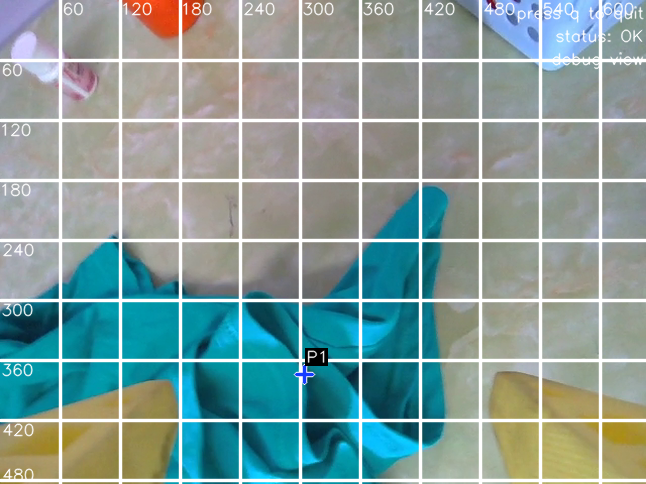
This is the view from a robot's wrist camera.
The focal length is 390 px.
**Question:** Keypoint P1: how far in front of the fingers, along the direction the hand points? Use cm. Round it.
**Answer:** 7 centimeters

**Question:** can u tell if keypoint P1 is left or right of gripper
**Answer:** left

